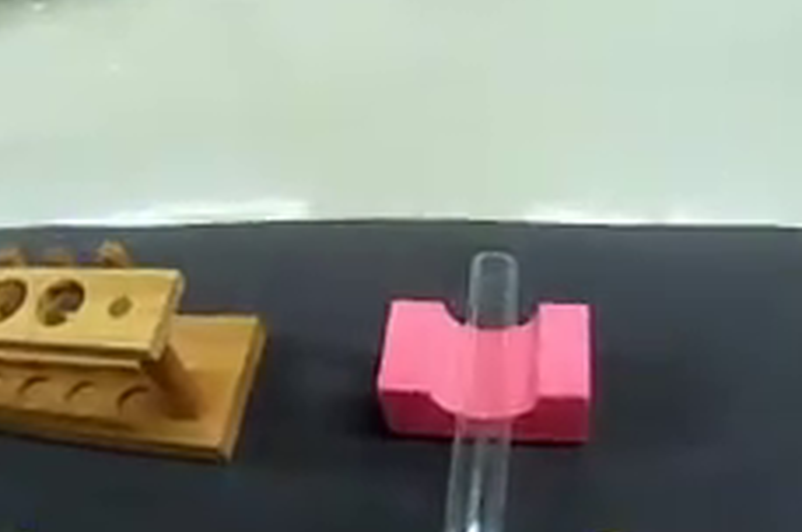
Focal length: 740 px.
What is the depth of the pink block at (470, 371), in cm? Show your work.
Real span ≈ 7.8 cm
Opposite edges: (379, 369), (589, 375)
Span in pixels = √((589 − 379)² + (375 − 369)²) = 210 px
Distance = focal length × real span ÷ span in pixels = 740 × 7.8 ÷ 210 = 27.5 cm
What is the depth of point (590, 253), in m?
0.339
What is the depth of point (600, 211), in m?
1.433
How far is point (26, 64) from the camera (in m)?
2.354
